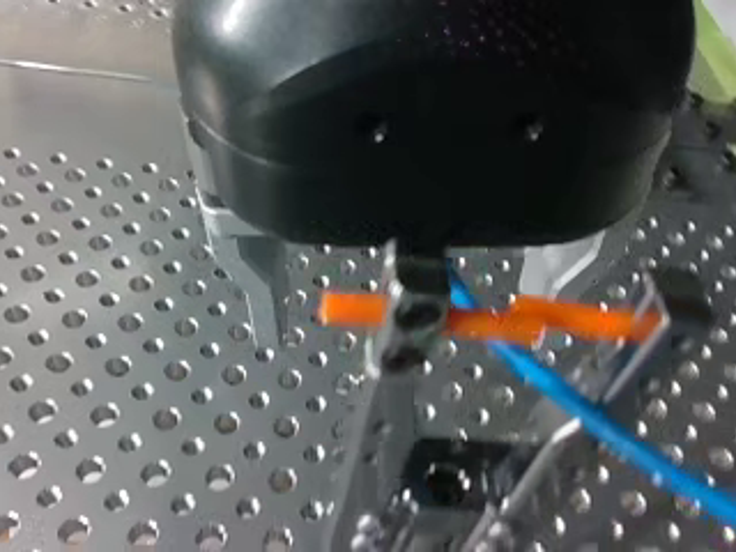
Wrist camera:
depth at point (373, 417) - 0.076 m
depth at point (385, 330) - 0.067 m
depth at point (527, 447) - 0.090 m
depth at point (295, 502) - 0.221 m
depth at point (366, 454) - 0.085 m
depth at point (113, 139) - 0.328 m
